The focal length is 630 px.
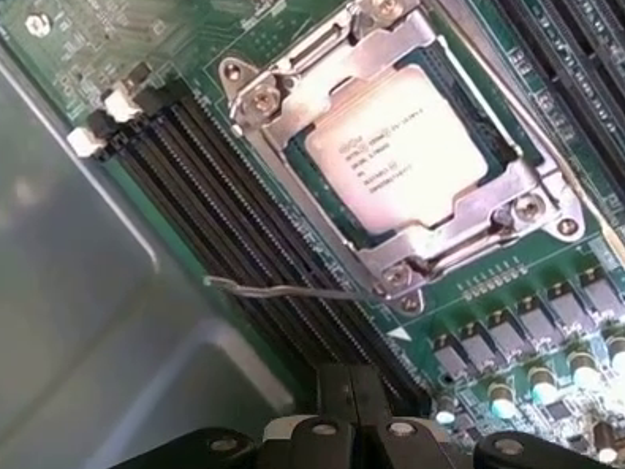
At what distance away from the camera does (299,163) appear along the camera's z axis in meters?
0.19

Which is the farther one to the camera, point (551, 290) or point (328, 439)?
point (551, 290)

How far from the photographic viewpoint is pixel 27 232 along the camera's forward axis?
0.601ft

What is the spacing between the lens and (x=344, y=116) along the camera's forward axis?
178 mm

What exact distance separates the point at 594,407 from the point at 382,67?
0.433 ft

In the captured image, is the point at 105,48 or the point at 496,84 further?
the point at 105,48

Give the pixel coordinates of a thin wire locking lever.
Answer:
(282, 290)

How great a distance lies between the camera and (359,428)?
0.391ft

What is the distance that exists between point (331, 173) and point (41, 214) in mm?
90

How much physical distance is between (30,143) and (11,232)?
0.04 meters

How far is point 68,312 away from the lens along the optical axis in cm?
18.2

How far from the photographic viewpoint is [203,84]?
0.19m

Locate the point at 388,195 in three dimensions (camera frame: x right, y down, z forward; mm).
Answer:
(22, -12, 185)

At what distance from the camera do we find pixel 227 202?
0.20 m

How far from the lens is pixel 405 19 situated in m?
0.16

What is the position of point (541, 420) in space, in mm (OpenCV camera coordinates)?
(78, 63, 216)

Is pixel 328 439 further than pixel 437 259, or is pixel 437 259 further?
pixel 437 259

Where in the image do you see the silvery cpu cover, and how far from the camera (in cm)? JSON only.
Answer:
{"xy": [265, 105], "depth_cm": 18.5}

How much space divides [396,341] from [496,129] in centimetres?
8.3
